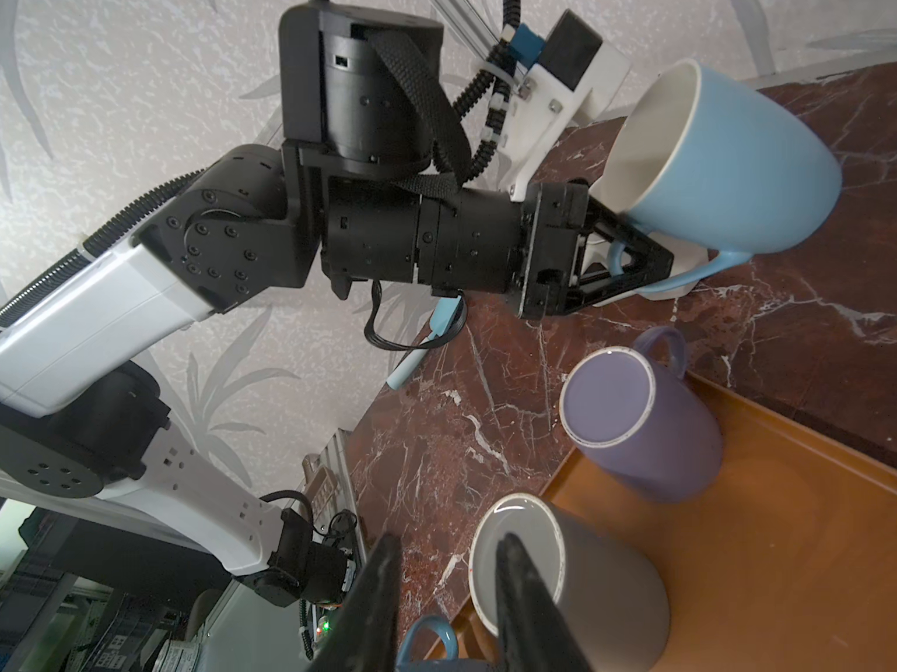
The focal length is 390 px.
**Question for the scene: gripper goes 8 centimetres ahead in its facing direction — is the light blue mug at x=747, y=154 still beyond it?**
Yes

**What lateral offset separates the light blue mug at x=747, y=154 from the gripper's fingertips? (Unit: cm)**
Probably 15.7 centimetres right.

